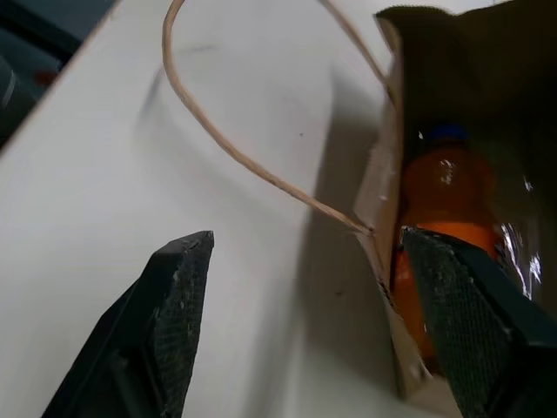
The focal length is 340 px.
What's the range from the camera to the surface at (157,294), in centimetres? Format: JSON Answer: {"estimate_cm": 6.7}
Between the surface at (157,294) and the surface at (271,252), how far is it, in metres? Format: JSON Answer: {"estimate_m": 0.112}
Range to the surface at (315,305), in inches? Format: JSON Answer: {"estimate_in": 7.2}
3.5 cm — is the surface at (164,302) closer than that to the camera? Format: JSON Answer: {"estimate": false}
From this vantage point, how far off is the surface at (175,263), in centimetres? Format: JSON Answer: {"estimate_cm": 7.5}
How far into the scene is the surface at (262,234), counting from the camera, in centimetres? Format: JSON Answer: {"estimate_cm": 17.6}
